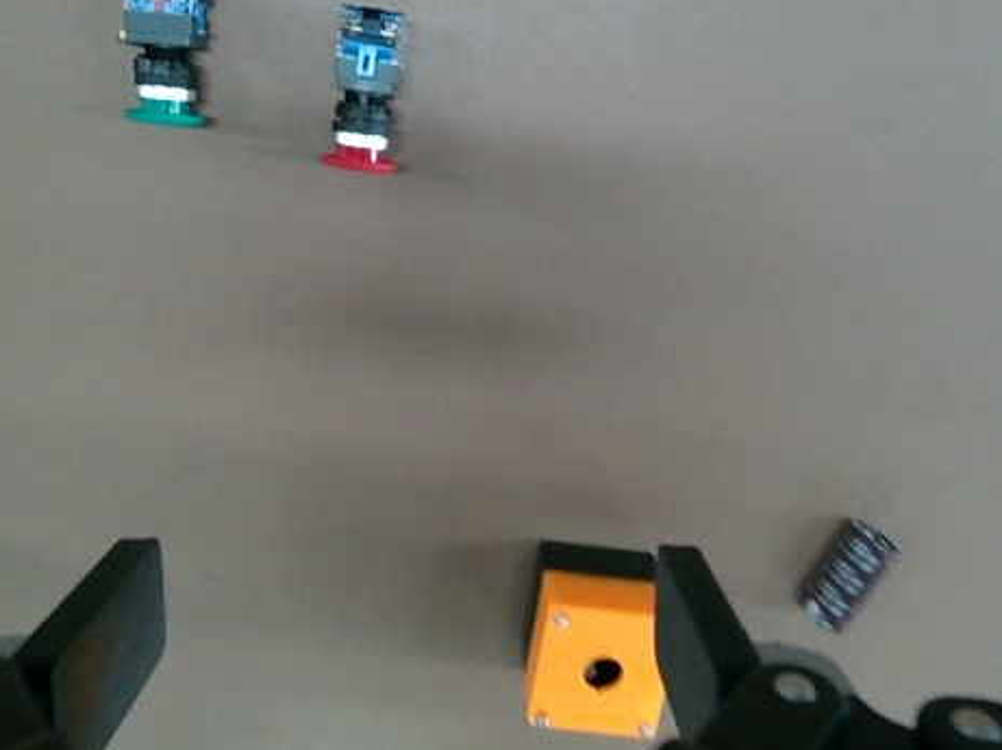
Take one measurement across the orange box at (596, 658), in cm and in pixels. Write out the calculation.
Real span ≈ 8.4 cm
Edges: (590, 730), (604, 577)
Span in the image = √((604 − 590)² + (730 − 577)²) = 154 px
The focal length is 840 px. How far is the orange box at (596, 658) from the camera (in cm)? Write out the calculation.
Depth = focal length × real span / span in the image = 840 × 8.4 / 154 = 45.8 cm
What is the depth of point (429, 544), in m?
0.505
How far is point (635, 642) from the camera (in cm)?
45.3
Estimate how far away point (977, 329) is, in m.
0.473
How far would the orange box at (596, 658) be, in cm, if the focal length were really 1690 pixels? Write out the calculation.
Depth = focal length × real span / span in the image = 1690 × 8.4 / 154 = 92.2 cm
